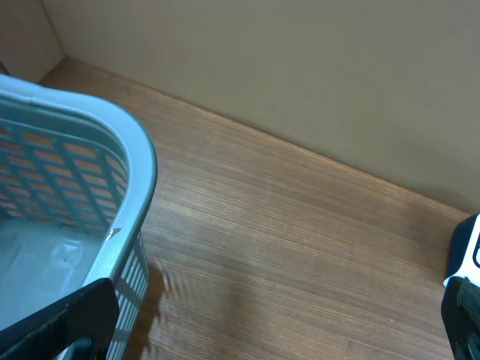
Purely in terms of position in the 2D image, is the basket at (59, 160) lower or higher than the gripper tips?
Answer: higher
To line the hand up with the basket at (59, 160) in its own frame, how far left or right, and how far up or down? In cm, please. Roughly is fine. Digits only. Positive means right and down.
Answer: [-21, 4]
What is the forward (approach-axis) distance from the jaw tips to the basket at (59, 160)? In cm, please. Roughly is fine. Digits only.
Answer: 20
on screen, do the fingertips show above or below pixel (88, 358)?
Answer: above
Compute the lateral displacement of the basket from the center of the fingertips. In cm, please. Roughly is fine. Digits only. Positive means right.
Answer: -21
